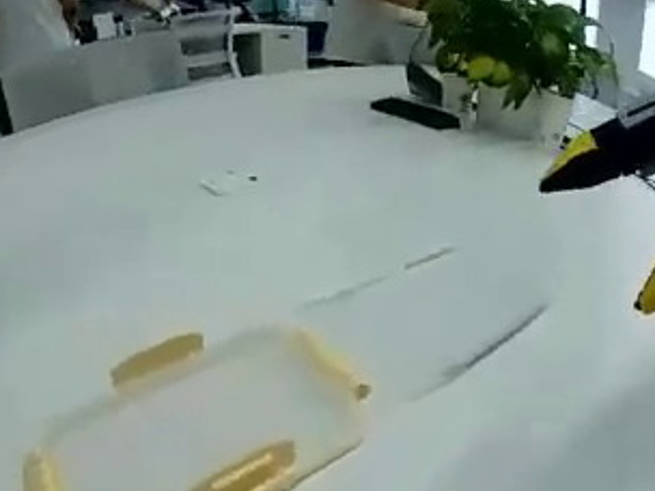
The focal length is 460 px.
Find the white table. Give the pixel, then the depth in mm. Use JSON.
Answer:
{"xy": [516, 449], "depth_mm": 240}

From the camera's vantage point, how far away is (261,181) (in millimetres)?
526

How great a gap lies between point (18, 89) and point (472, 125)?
94.1 cm

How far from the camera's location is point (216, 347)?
0.292 meters

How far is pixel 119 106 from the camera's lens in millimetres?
894

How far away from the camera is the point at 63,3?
6.332 feet

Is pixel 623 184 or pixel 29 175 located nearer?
pixel 29 175

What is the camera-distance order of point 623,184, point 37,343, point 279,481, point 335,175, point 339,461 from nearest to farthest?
point 279,481 → point 339,461 → point 37,343 → point 335,175 → point 623,184

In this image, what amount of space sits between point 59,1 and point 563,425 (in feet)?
8.798

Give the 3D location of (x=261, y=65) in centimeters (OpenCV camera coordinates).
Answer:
(-43.8, -137.1, 323.9)

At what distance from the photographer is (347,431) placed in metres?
0.240

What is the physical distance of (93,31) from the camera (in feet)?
12.913

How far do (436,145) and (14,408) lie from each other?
660 mm

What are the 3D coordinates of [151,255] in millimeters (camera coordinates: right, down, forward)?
(-154, 6, 384)

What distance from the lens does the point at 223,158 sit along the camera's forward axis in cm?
59.1

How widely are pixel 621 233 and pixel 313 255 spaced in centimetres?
43.2

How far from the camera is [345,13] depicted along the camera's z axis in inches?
61.08

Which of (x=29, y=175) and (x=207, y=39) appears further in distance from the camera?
(x=207, y=39)
